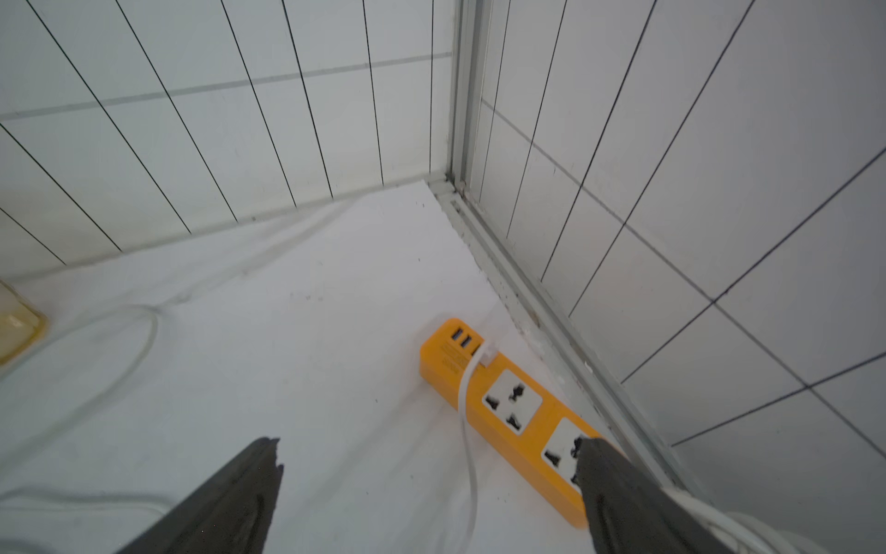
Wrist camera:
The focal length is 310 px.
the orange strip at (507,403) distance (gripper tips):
14.3 centimetres
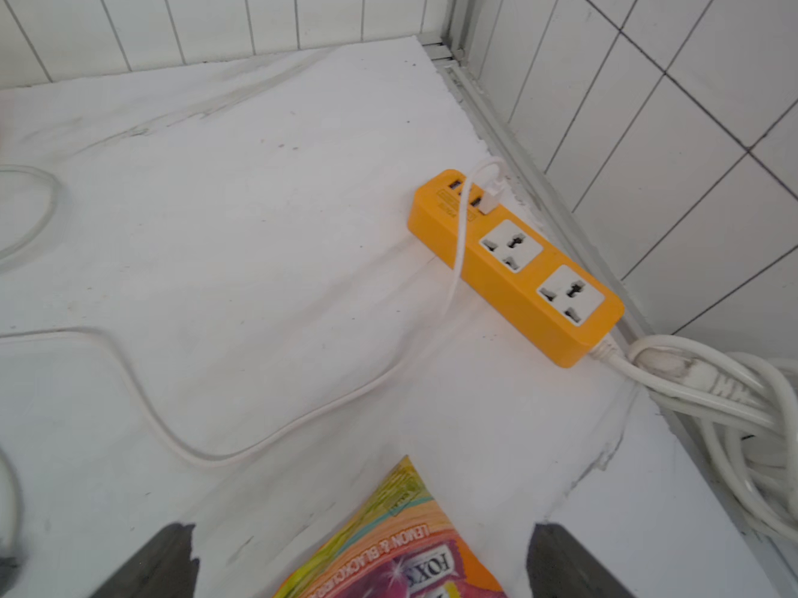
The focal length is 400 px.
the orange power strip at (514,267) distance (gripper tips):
21.9 centimetres
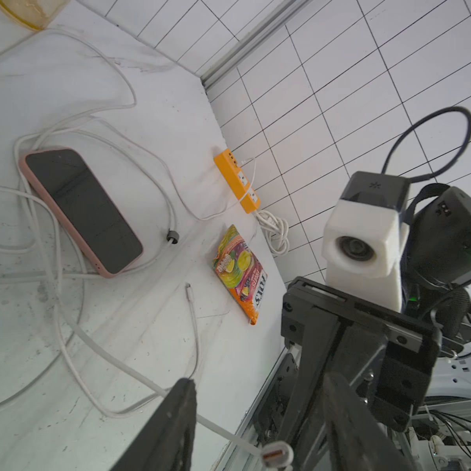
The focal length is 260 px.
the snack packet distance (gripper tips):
42.6 centimetres
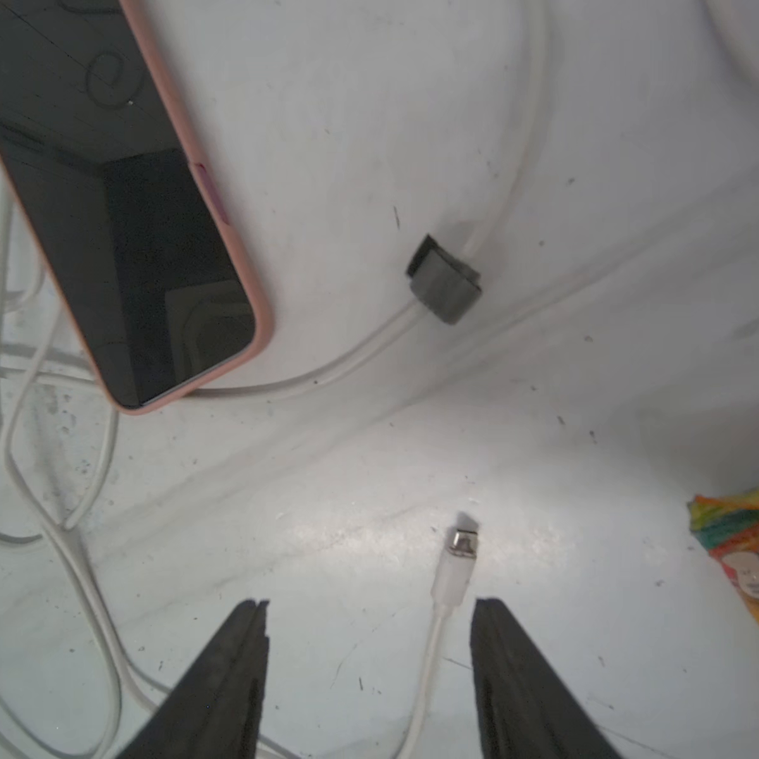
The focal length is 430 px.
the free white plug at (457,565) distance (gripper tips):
5.9 centimetres
